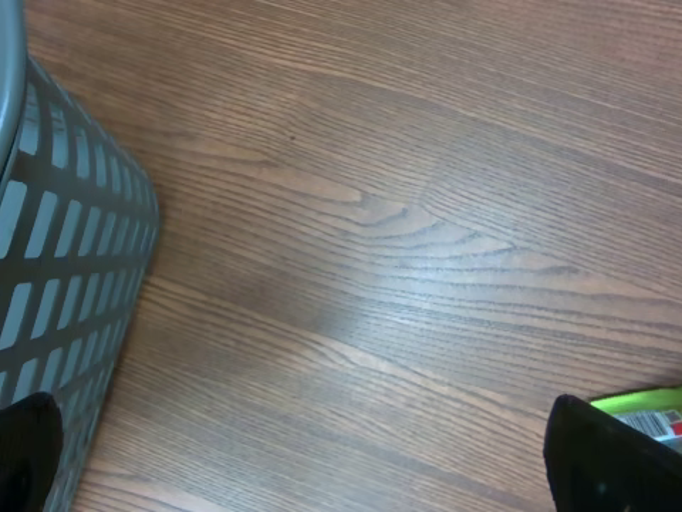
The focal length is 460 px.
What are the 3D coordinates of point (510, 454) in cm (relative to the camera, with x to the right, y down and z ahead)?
(13.8, 16.2, 38.9)

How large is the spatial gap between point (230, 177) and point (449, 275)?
200 millimetres

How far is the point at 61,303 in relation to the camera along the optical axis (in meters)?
0.208

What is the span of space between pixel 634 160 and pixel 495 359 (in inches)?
7.91

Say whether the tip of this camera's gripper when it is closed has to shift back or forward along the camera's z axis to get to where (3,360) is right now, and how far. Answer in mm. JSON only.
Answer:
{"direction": "forward", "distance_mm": 76}

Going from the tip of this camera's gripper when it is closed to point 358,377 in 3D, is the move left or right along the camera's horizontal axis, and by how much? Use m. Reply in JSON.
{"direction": "right", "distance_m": 0.024}

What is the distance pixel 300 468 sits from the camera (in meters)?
0.379

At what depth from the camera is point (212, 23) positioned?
1.268ft

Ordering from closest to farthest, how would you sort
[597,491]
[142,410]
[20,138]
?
[597,491]
[20,138]
[142,410]

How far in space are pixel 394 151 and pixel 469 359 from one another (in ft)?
0.599

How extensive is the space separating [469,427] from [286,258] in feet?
0.673

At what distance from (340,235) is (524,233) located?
15.2cm

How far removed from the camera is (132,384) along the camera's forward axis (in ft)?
1.225

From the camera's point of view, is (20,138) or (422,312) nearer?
(20,138)

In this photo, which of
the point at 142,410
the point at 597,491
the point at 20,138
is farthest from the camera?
the point at 142,410

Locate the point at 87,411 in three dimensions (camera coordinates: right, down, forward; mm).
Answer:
(-179, 110, 308)

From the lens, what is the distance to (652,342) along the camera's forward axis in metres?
0.399

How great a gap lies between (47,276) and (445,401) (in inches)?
12.27

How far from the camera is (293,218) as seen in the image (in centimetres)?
38.5

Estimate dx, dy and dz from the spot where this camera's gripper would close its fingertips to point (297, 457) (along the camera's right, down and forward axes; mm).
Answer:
(-27, 133, 285)

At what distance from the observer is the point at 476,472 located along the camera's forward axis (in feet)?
1.271

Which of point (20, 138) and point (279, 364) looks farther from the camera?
point (279, 364)

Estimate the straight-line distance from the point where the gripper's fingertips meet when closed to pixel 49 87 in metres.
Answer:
0.167

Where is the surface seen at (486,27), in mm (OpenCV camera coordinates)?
(121, -192, 399)

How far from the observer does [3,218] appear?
0.145 metres

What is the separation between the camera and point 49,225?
0.176 meters
